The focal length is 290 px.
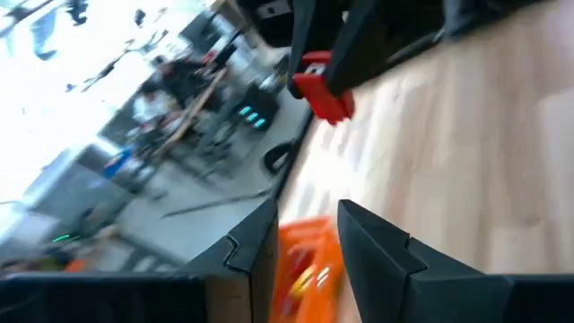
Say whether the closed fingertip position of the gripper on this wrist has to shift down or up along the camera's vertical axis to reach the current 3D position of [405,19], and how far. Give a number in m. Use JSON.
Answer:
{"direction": "up", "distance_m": 0.097}

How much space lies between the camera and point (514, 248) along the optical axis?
23.9 cm

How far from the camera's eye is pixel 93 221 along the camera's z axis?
3090 millimetres

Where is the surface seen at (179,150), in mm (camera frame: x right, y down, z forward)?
(-1378, -176, 3655)

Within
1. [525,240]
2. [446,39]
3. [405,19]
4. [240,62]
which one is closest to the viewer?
[405,19]

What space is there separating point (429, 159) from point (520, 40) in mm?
197

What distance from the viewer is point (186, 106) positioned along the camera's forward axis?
3.70m

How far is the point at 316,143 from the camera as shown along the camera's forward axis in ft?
2.04

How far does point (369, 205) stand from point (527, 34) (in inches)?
11.76

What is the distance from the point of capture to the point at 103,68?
130.25 inches

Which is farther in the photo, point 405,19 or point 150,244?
point 150,244

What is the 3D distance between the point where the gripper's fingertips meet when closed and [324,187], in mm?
393

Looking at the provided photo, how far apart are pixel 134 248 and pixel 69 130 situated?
1456 mm

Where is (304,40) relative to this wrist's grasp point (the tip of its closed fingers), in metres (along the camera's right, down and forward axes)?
(-0.002, -0.084, 0.043)

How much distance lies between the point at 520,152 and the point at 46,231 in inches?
145.64

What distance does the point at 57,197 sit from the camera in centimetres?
296.2

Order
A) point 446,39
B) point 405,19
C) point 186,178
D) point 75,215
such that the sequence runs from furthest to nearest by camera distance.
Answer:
point 186,178, point 75,215, point 446,39, point 405,19

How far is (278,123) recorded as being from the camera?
3623mm

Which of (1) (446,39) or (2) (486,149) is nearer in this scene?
(2) (486,149)

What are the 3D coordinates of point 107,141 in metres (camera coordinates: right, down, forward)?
(-2.083, -0.262, 3.299)

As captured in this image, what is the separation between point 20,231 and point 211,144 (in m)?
2.08

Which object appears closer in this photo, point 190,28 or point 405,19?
point 405,19

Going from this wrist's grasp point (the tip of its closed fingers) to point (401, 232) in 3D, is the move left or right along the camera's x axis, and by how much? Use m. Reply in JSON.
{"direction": "right", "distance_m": 0.019}

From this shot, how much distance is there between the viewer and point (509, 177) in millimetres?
277

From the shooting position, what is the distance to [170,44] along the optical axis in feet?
12.07

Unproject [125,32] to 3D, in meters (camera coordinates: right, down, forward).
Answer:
(-1.960, -1.571, 3.436)

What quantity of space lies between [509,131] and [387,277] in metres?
0.32
